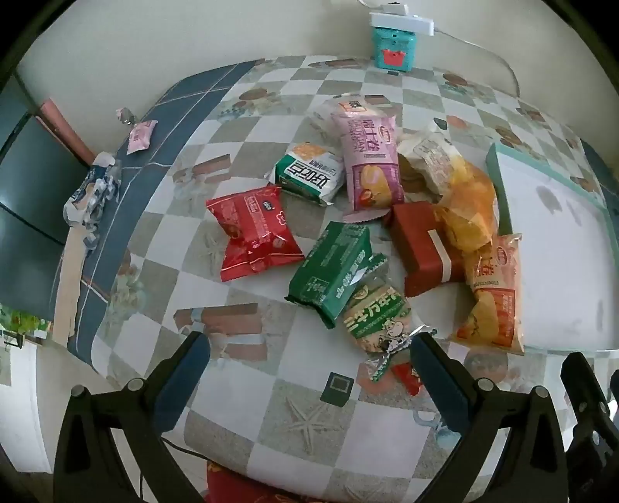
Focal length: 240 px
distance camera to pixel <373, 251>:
20.1 centimeters
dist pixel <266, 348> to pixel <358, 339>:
7.6 centimeters
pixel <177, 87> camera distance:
43.6 centimeters
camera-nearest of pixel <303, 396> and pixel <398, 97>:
pixel <303, 396>
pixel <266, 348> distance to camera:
18.4 centimeters
